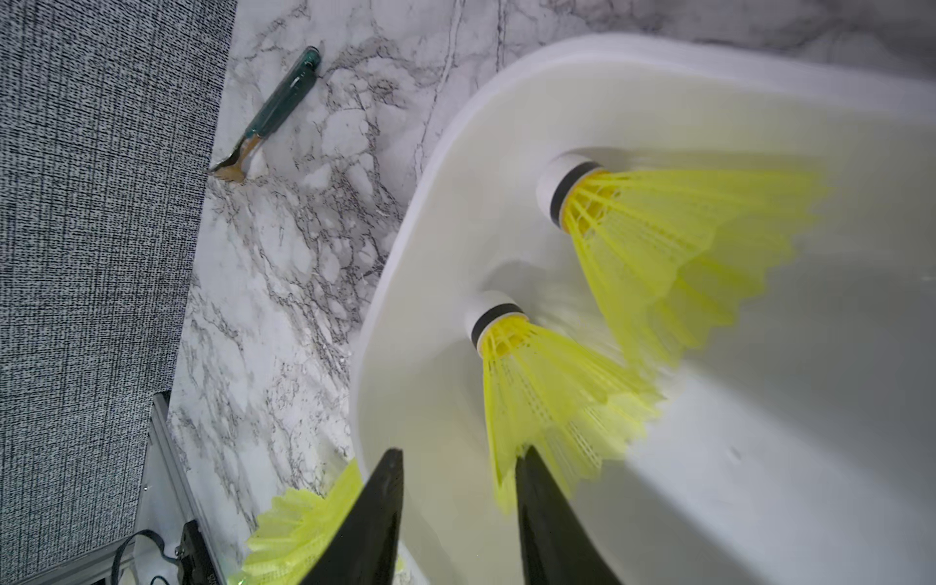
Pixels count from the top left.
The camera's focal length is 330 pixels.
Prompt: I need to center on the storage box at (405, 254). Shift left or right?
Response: Left.

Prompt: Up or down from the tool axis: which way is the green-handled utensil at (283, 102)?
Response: Up.

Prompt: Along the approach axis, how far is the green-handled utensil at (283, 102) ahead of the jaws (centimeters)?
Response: 25.8 cm.

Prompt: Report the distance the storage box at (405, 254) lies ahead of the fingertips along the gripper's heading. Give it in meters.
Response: 0.052 m.

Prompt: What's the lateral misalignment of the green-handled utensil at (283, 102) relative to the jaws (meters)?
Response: Left 0.153 m.

